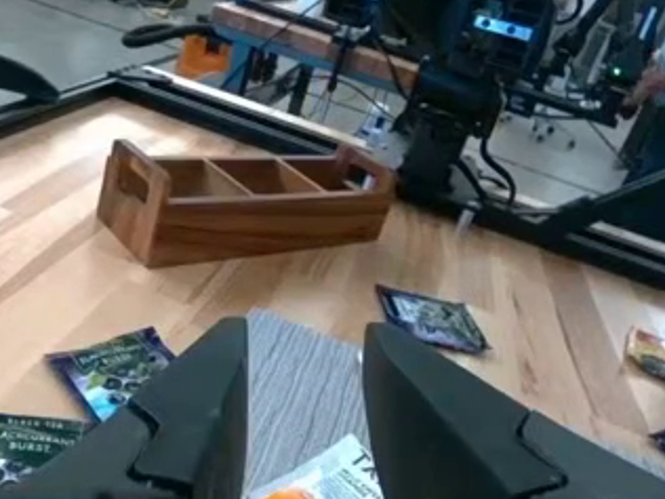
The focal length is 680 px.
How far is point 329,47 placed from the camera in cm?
179.9

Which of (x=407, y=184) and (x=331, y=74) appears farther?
(x=331, y=74)

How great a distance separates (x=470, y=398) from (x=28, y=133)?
1.991 ft

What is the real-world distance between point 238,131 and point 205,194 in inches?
9.93

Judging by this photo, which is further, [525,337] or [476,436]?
[525,337]

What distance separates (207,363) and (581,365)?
0.50m

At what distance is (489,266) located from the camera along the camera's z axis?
2.179 feet

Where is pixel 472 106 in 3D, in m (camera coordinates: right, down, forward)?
(0.138, -0.145, 0.703)

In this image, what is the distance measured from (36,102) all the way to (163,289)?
307 mm

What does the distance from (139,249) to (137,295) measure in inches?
1.94

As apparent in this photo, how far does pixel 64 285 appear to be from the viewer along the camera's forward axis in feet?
1.34

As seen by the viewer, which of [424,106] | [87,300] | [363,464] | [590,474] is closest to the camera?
[590,474]

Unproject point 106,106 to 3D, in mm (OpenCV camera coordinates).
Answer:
(-250, -158, 727)

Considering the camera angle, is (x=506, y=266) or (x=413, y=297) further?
(x=506, y=266)

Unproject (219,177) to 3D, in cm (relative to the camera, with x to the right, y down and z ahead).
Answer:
(-8.8, -5.6, 52.4)

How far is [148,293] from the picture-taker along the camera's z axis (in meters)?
0.43

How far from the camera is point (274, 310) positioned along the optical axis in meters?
0.46

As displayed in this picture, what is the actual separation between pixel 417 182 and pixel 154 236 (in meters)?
0.37

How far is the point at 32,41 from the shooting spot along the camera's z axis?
13.588 ft

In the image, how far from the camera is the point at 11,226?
0.45 meters

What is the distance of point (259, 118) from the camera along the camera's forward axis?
824 mm

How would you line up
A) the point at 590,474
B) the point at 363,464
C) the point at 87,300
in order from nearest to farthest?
the point at 590,474, the point at 363,464, the point at 87,300

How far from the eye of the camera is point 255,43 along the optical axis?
1.85 meters
